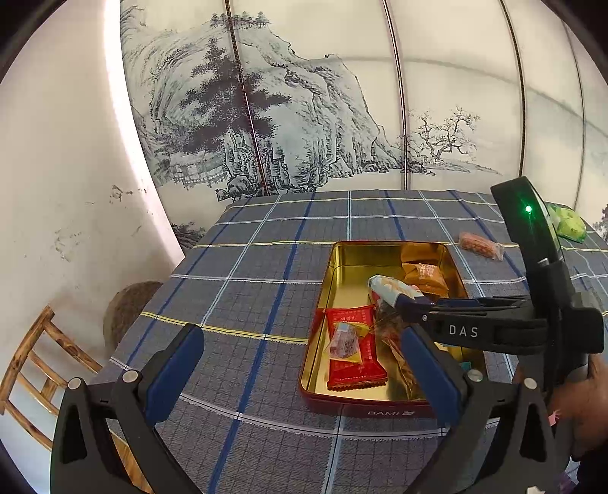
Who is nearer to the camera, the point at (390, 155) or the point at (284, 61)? point at (284, 61)
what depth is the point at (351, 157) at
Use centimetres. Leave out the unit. 71.5
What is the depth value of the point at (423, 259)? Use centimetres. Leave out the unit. 33.5
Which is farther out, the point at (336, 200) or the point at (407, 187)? point at (407, 187)
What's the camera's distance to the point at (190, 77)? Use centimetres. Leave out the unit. 55.7
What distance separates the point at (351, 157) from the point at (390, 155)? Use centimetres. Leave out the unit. 13.7
